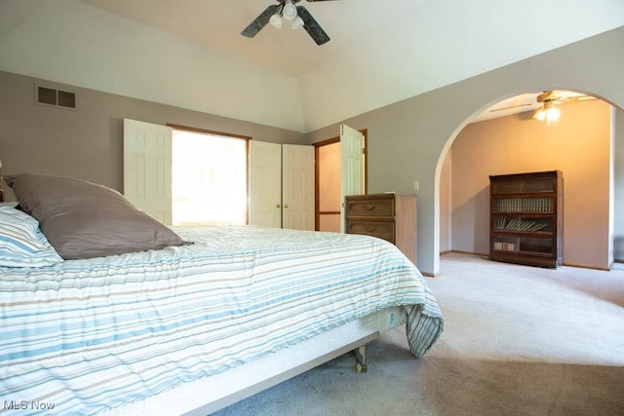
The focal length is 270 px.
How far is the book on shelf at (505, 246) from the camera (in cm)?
465.2
